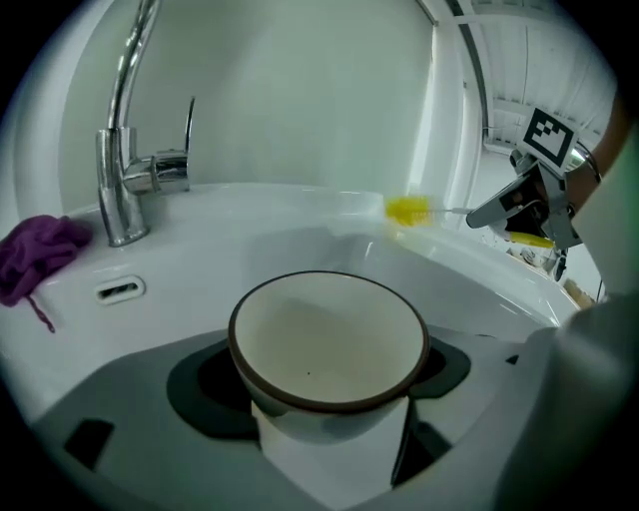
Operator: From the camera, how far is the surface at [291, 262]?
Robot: 17.0 centimetres.
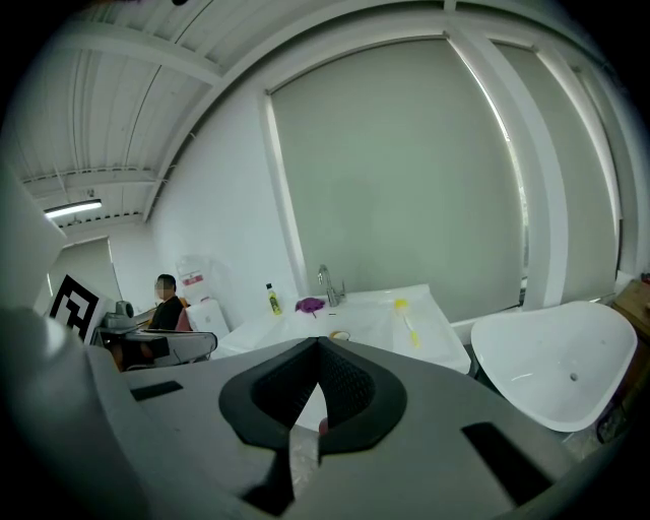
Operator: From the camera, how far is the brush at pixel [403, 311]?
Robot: 63.1 centimetres.
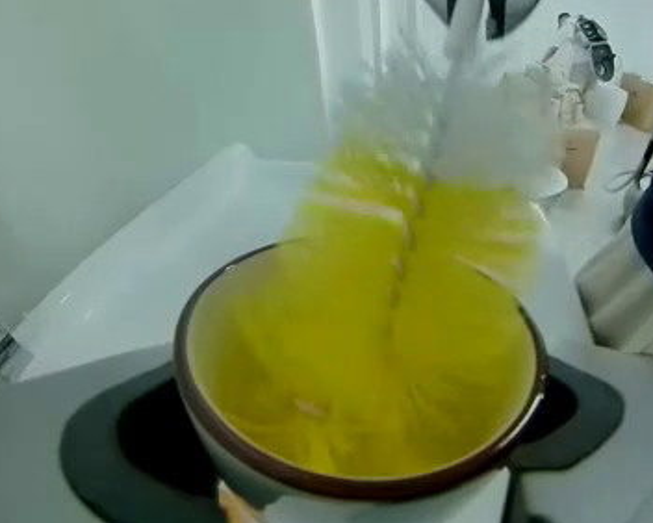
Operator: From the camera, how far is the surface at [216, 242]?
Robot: 36.3 centimetres.
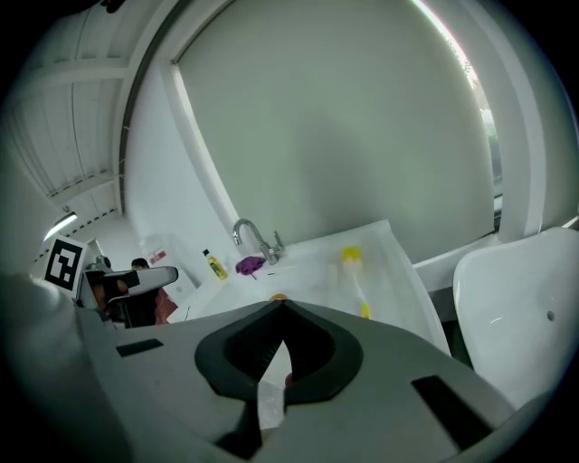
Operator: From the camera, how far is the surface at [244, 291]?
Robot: 67.9 centimetres.
